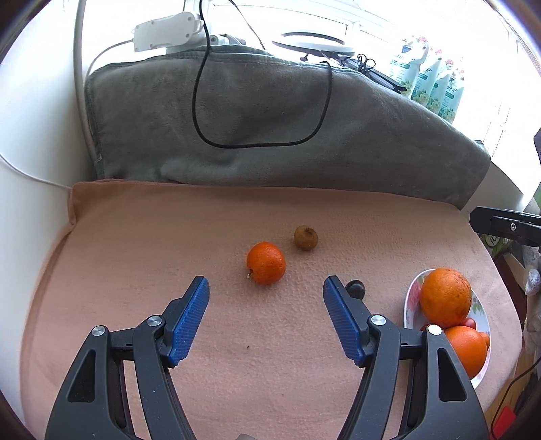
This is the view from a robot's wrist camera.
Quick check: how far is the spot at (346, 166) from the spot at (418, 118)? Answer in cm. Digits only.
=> 15.1
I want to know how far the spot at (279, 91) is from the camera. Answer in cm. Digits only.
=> 20.3
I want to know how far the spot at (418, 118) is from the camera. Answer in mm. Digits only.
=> 224
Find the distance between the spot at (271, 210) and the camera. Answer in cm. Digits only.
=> 28.2
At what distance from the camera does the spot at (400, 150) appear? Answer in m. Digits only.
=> 0.258
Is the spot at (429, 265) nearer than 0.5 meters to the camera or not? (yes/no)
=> yes
